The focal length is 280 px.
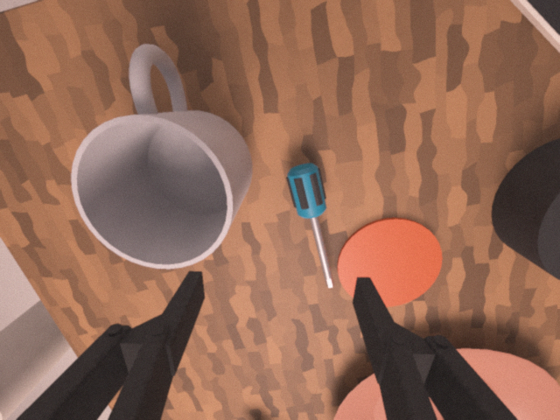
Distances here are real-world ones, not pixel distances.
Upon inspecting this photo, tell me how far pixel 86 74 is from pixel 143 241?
13.7 centimetres

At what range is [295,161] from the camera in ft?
0.744

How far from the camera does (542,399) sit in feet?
0.951

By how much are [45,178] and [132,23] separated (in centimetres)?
15.1

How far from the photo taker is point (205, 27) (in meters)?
0.195

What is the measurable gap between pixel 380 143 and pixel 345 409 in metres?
0.283

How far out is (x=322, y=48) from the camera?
0.646ft

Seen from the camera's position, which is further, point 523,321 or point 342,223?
point 523,321

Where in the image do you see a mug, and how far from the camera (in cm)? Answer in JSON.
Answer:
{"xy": [161, 175], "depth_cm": 23.1}

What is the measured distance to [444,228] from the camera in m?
0.244

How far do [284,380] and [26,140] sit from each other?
0.345 m

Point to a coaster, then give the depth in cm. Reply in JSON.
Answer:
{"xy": [391, 259], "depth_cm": 25.2}

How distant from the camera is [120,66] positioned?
206 millimetres

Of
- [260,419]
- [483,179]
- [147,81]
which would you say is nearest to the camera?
[147,81]

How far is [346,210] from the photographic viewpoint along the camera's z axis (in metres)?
0.241

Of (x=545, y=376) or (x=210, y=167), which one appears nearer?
(x=210, y=167)

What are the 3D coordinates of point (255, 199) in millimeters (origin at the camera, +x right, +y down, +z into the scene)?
(-21, -9, 240)

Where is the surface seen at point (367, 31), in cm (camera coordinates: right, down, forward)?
(6.1, -12.4, 19.2)

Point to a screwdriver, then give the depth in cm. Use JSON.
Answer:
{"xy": [311, 206], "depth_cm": 21.3}

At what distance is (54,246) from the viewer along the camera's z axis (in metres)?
0.265
